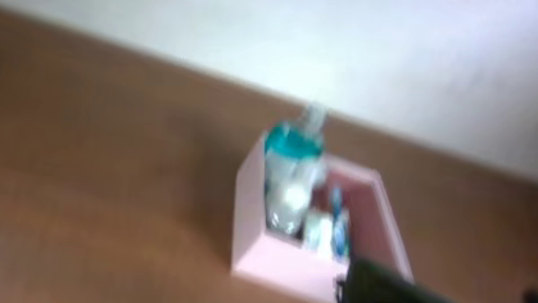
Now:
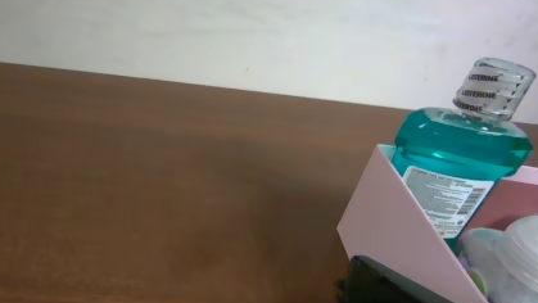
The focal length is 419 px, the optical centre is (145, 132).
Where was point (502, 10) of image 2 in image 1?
[395, 60]
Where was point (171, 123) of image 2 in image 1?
[160, 93]
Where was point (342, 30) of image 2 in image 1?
[289, 50]
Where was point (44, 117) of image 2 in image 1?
[81, 74]
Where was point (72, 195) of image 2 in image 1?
[96, 128]
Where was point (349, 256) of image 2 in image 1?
[237, 189]
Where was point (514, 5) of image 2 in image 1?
[402, 58]
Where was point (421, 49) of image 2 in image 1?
[339, 73]
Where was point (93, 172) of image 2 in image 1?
[108, 117]
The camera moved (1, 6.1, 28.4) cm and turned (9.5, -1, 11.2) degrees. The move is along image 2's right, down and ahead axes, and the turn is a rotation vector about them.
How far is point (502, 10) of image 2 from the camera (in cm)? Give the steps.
In image 1: (395, 60)
Lens distortion: too large to triangulate
Estimated depth ~ 55.4 cm
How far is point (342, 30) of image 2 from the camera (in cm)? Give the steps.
In image 1: (289, 50)
Lens distortion: small
Corrected for the turn = (289, 50) rotated by (-9.5, 1, -11.2) degrees = (282, 93)
Parallax in y = 93 - 30 = 63 px
Pixels from centre = 93 - 132 = -39 px
Depth = (focal length * move down - pixels from centre * move ahead) / parallax = (419 * 6.1 - (-39) * 28.4) / 63 = (2555.9 - (-1107.6)) / 63 = 3663.5 / 63 = 58.2 cm
